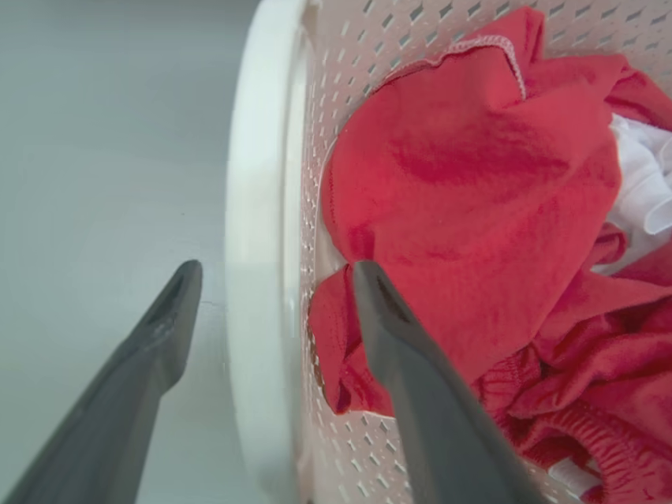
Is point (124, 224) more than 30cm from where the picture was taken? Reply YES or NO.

NO

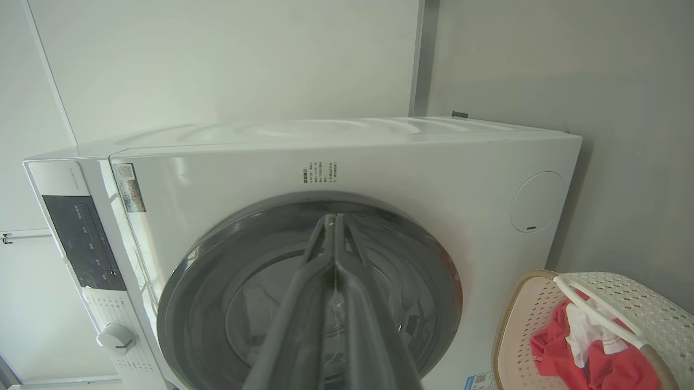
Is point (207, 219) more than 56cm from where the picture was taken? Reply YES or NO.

NO

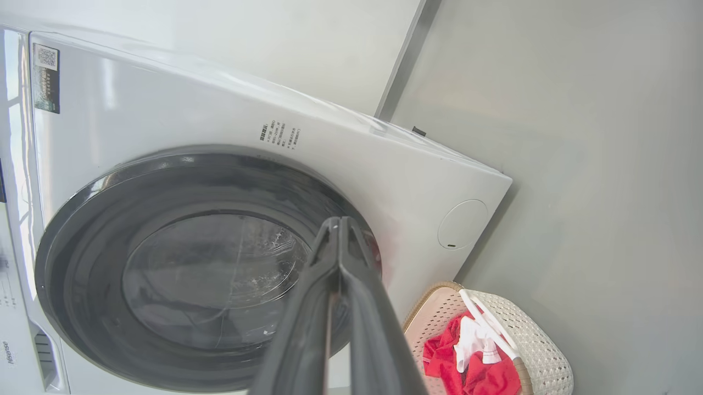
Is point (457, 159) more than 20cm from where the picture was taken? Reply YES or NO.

YES

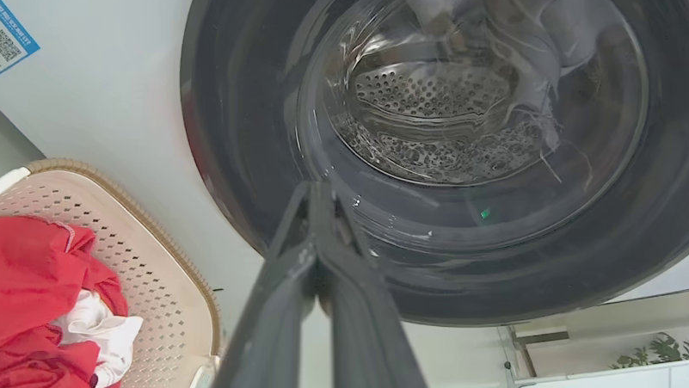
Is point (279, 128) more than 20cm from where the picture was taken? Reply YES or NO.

YES

